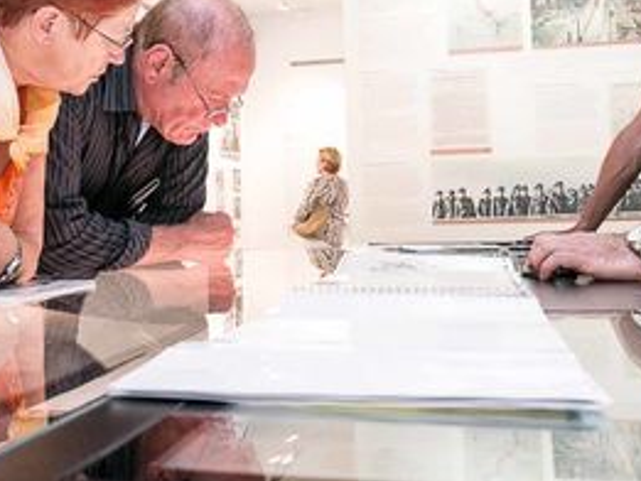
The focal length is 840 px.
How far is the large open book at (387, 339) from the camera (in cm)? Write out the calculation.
Opposite edges: (109, 386), (605, 401)
Real span ~ 31.6 cm
Apparent span = sqrt((605 - 109)**2 + (401 - 386)**2) = 496 px
Depth = focal length * real span / apparent span = 840 * 31.6 / 496 = 53.5 cm
